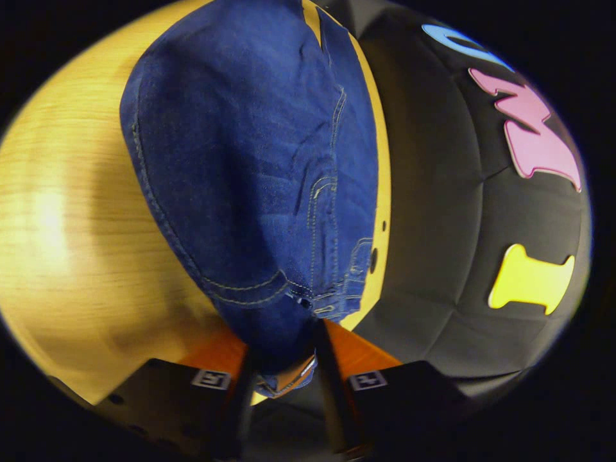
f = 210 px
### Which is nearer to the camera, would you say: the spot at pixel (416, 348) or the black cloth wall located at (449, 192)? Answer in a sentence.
In this photo, of the spot at pixel (416, 348) and the black cloth wall located at (449, 192), the one closer to the camera is the black cloth wall located at (449, 192).

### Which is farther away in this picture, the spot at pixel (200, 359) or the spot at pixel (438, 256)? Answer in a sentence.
Between the spot at pixel (200, 359) and the spot at pixel (438, 256), the more distant from the lens is the spot at pixel (438, 256).

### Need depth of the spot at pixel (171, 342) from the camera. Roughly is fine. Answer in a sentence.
In camera coordinates, the spot at pixel (171, 342) has a depth of 8 centimetres.

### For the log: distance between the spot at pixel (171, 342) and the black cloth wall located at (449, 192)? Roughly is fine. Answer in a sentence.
The black cloth wall located at (449, 192) lies at a distance from the spot at pixel (171, 342) of about 53 centimetres.

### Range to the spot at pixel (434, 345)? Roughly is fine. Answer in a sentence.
Along the camera's viewing axis, the spot at pixel (434, 345) is 41 centimetres out.

